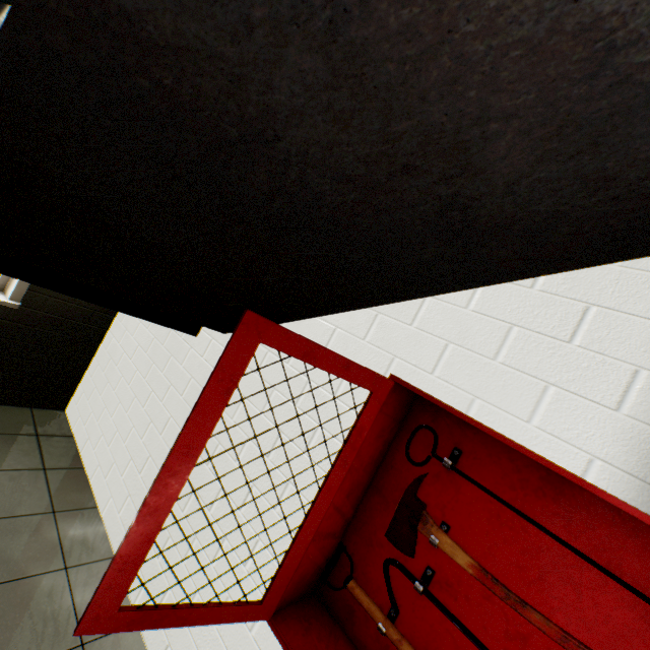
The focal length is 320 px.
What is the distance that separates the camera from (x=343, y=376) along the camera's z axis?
1.10 m

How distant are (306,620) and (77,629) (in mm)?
799

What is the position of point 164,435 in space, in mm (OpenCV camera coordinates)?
(-1208, 827, 2439)

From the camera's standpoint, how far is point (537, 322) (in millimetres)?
1289

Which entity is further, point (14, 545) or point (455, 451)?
point (14, 545)

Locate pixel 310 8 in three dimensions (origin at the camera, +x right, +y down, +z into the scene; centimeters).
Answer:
(-2, -53, 55)

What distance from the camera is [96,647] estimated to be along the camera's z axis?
179cm

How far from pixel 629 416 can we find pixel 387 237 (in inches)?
38.8

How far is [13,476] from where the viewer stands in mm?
2514

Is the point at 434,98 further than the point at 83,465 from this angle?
No

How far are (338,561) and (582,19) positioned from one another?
71.6 inches

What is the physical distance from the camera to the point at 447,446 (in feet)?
4.35

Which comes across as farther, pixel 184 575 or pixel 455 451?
pixel 184 575

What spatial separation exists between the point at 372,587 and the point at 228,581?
0.87 m

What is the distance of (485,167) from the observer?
2.73ft

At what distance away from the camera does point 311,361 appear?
1.02 meters

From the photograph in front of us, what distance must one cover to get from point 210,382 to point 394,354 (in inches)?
37.7

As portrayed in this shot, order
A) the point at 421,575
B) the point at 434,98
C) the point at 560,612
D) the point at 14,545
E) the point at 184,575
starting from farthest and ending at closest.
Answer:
the point at 14,545, the point at 184,575, the point at 421,575, the point at 560,612, the point at 434,98

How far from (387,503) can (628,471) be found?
833 millimetres

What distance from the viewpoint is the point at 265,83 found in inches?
26.4

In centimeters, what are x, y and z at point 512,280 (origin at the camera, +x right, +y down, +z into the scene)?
(80, -19, 138)

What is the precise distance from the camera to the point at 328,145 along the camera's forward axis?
0.80 m

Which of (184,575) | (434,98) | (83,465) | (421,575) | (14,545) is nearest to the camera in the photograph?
(434,98)
